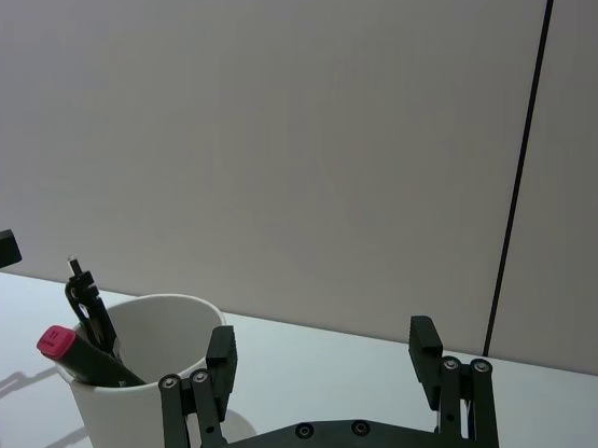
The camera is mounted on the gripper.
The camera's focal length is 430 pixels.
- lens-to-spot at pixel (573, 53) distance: 11.3 inches
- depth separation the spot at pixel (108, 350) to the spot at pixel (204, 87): 4.5 inches
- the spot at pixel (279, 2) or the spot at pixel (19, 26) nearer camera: the spot at pixel (279, 2)
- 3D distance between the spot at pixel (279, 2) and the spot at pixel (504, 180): 9.1 inches
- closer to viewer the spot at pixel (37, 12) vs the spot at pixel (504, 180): the spot at pixel (504, 180)
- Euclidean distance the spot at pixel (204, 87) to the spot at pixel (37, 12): 7.1 inches
